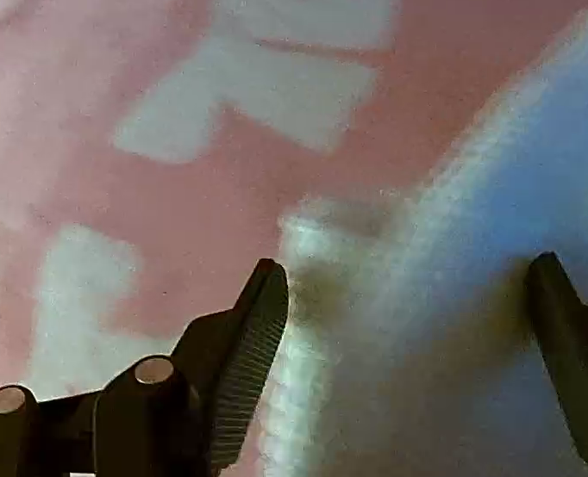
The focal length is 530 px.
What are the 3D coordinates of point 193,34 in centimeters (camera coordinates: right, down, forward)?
(-4.4, -8.2, 20.7)

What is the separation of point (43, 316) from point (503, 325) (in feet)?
0.513

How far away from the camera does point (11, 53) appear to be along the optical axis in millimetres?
242

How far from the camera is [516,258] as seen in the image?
0.124 m

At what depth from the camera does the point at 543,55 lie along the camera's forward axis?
15.9 centimetres

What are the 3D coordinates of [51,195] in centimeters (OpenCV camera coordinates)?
(-9.9, -1.3, 19.9)

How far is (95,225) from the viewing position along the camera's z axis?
0.616ft

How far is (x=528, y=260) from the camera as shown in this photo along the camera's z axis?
12.4 cm

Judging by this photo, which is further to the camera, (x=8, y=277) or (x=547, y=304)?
(x=8, y=277)

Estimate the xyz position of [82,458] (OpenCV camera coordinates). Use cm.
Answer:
(-3.8, 3.9, 8.2)

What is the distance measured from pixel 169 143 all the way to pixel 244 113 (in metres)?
0.031

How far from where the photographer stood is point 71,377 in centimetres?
17.0

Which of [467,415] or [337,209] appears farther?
[337,209]

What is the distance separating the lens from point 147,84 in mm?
205

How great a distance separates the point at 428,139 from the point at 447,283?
58mm

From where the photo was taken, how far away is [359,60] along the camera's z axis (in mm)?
179

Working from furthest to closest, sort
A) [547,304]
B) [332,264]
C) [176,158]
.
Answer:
[176,158] → [332,264] → [547,304]

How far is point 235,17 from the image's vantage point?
0.204m

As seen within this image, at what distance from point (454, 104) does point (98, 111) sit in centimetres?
14.3

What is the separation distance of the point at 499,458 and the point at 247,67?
157 mm

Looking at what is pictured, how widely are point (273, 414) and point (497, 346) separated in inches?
2.44

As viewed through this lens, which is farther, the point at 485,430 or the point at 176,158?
the point at 176,158

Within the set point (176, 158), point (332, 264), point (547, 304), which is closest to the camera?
point (547, 304)
